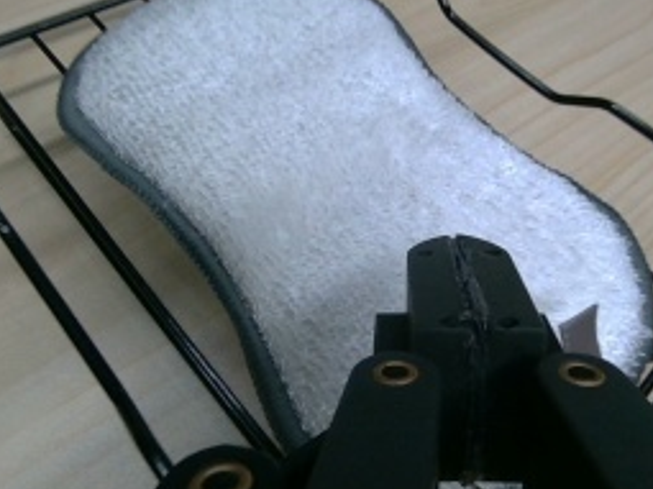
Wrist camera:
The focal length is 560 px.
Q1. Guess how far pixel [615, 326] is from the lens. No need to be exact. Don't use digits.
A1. Twelve centimetres.

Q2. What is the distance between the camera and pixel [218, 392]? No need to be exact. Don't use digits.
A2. Fifteen centimetres.

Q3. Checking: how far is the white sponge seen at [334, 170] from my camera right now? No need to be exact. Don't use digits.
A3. Thirteen centimetres.

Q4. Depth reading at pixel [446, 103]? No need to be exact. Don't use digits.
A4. Fifteen centimetres.

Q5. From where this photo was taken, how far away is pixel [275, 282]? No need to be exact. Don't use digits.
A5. Twelve centimetres.

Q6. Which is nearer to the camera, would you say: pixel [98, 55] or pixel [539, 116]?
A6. Pixel [98, 55].

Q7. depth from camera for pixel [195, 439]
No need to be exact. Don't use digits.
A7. Fifteen centimetres.

